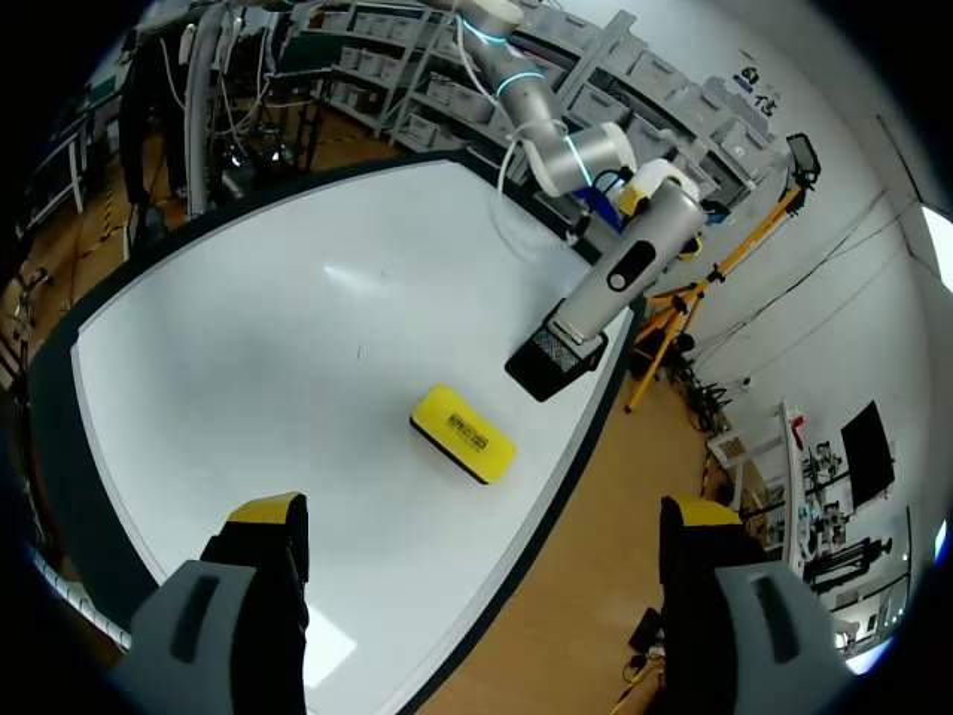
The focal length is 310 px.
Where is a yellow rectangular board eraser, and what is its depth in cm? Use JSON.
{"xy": [481, 450], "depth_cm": 30.5}
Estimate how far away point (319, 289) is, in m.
0.342
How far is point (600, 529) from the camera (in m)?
1.233
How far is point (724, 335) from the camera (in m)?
1.957
